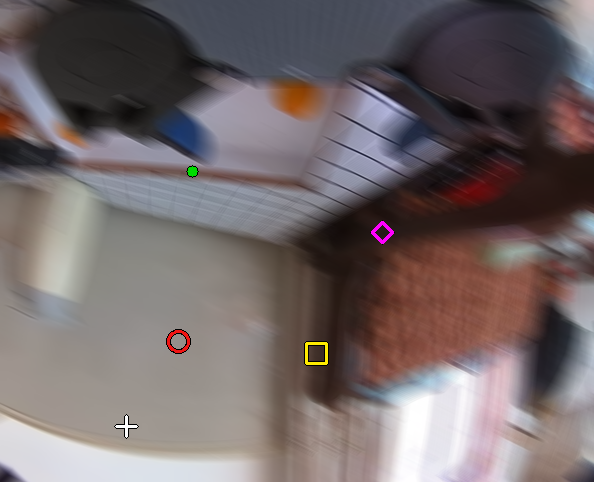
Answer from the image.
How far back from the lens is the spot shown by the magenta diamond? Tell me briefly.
Close to 44cm.
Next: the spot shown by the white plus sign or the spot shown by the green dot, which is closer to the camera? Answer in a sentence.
The spot shown by the green dot is closer.
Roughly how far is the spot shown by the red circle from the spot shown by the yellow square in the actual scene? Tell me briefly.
About 32cm.
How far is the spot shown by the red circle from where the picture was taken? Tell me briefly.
Approximately 54cm.
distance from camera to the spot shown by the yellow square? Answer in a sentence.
The spot shown by the yellow square sits about 62cm away.
